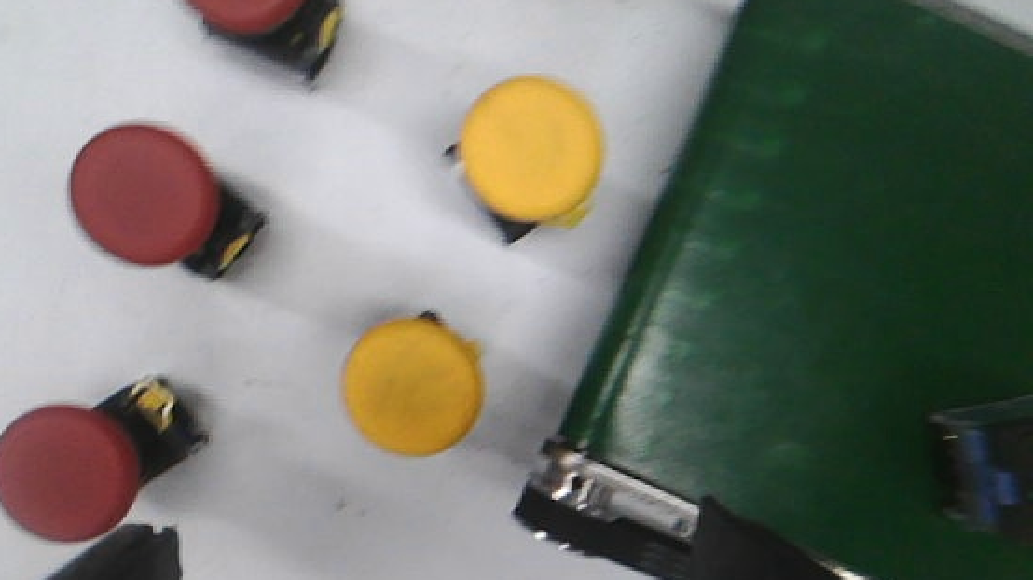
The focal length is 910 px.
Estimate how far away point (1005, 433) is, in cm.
21.9
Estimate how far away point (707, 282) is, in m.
0.247
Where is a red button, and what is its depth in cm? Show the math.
Pixel: (66, 459)
Edges: (65, 405), (65, 539)
Span in pixels = 539 - 405 = 134 px
True span ≈ 3.5 cm
Depth = focal length × true span / span in pixels = 910 × 3.5 / 134 = 23.8 cm
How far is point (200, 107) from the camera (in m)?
0.310
